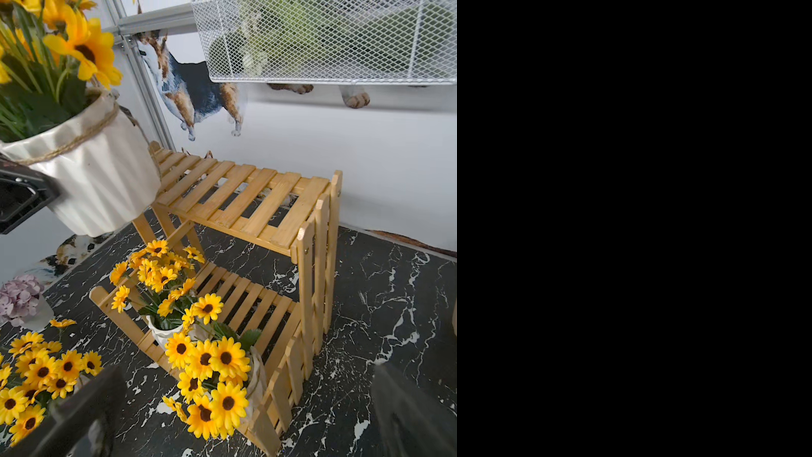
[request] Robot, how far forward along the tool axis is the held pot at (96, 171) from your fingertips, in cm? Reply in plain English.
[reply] I'd say 12cm.
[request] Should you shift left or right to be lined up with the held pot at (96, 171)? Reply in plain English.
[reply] I'm going with left.
